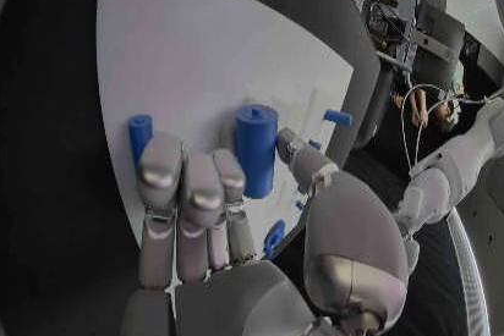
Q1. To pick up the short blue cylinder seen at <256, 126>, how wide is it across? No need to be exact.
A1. 33 millimeters.

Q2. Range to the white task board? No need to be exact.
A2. 94 millimeters.

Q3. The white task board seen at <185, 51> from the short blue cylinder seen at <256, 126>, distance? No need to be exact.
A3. 69 millimeters.

